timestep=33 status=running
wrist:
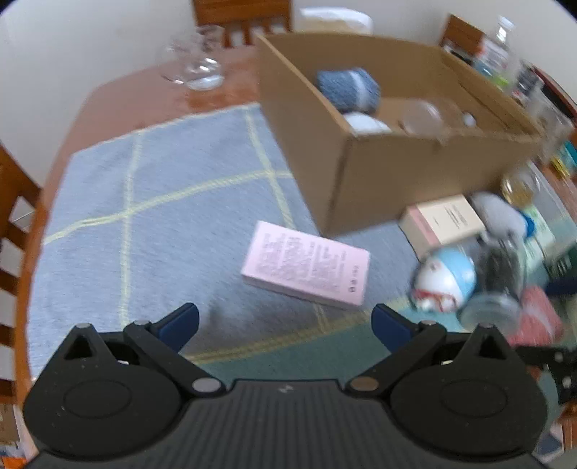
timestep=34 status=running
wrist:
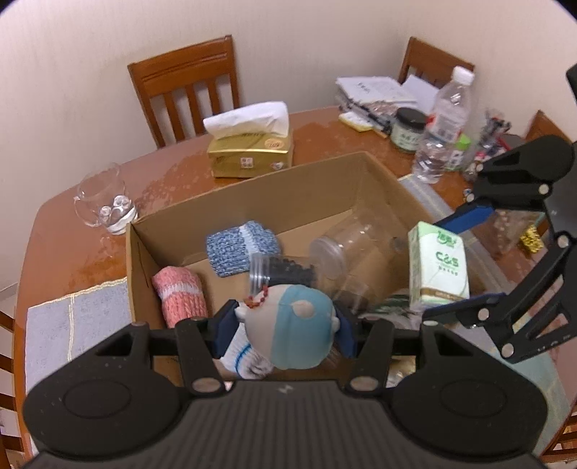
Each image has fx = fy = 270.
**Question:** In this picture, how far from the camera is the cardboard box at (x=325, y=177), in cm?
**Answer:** roughly 31.2 cm

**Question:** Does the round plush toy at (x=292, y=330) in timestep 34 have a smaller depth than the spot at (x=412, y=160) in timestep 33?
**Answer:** yes

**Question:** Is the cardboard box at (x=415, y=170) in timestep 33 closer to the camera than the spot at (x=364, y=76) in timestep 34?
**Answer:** yes

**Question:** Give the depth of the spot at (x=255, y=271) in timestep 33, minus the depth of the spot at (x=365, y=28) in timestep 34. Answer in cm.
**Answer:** -70.7 cm

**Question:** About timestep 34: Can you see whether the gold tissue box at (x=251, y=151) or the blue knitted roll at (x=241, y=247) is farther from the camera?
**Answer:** the gold tissue box

